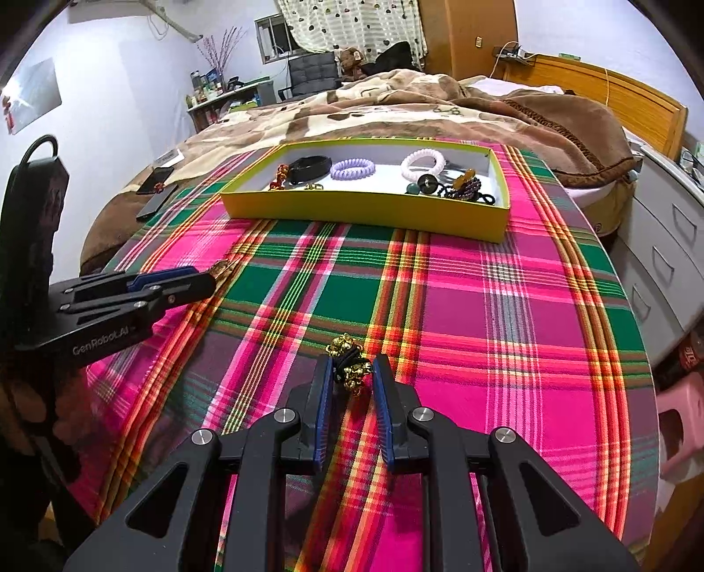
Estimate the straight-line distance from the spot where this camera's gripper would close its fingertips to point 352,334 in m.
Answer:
0.032

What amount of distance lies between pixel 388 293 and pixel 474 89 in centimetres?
152.0

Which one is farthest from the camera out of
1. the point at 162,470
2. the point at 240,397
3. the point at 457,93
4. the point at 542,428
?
the point at 457,93

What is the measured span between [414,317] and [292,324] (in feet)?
0.249

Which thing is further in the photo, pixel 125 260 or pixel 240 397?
pixel 125 260

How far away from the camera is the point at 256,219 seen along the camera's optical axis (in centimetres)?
26.7

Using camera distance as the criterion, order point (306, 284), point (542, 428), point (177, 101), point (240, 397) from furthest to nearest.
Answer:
point (177, 101) → point (306, 284) → point (240, 397) → point (542, 428)

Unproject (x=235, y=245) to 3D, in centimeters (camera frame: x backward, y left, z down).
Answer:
(-24.0, 11.0, -4.7)

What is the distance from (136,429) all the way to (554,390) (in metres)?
0.259

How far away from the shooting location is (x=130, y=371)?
0.156 metres

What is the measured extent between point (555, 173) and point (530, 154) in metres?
0.246

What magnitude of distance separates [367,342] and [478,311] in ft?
0.234

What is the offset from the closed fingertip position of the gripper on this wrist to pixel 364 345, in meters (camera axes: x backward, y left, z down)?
(-0.022, -0.007, -0.008)

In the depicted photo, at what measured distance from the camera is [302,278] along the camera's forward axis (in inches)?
7.71

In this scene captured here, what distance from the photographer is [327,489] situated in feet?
0.329

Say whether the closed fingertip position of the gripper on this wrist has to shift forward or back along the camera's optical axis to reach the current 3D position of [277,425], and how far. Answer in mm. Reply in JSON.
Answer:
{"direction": "back", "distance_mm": 60}

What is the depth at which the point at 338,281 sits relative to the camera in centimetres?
18.8

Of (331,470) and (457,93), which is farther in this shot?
(457,93)

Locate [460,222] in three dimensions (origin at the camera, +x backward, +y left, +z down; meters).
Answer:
(-0.193, -0.085, -0.056)

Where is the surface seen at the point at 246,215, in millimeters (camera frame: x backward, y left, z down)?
(-267, 111, -85)

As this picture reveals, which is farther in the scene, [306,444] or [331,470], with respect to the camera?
[331,470]

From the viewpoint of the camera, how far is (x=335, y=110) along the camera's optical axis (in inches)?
34.25

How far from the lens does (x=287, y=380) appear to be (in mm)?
142

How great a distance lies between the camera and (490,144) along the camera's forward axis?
0.354 m

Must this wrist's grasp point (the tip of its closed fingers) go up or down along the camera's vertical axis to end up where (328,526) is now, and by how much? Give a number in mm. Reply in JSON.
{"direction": "down", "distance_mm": 65}

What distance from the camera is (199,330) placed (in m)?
0.175

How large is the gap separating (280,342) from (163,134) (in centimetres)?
237.9
